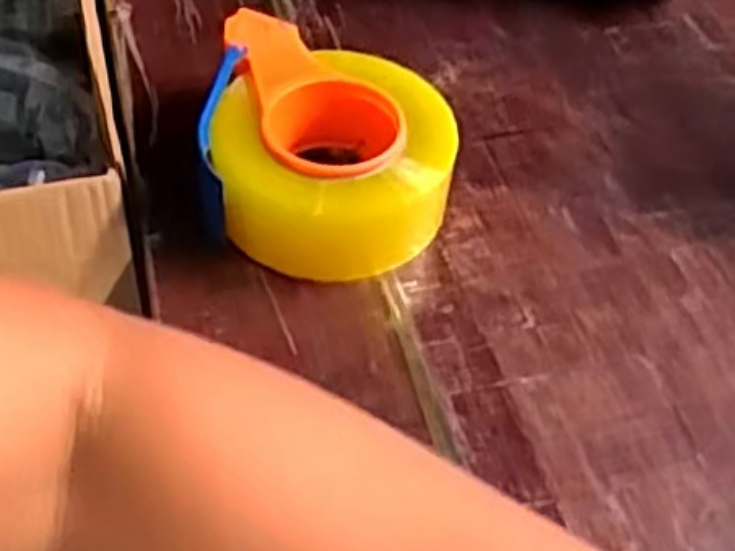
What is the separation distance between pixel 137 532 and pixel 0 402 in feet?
0.178

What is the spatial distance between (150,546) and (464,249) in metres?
0.331

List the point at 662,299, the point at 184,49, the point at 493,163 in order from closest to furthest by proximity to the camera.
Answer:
the point at 662,299
the point at 493,163
the point at 184,49

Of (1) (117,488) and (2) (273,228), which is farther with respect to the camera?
(2) (273,228)

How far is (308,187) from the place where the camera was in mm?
540

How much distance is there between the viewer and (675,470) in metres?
0.490

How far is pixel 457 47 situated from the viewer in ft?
2.300

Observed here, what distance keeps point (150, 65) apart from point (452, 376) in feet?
1.029

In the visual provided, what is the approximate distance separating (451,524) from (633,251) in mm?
335

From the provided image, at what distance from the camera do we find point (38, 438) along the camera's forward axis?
266 millimetres

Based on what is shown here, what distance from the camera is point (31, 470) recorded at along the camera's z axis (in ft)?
0.863

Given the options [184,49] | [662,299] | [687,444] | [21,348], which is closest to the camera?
[21,348]

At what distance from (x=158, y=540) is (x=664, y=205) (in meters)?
0.426

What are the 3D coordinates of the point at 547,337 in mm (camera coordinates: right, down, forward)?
(94, 32, 539)

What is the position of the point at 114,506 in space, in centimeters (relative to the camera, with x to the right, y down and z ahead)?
(-7.2, 6.5, 28.0)

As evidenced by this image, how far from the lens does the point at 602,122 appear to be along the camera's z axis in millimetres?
663

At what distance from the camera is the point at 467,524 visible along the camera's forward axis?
28.8 cm

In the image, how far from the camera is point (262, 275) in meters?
0.550

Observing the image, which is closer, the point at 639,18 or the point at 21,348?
the point at 21,348

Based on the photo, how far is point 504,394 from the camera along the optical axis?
51.2cm

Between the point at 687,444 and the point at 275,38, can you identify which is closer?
the point at 687,444

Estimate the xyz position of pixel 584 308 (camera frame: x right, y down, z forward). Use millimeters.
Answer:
(117, 18, 556)
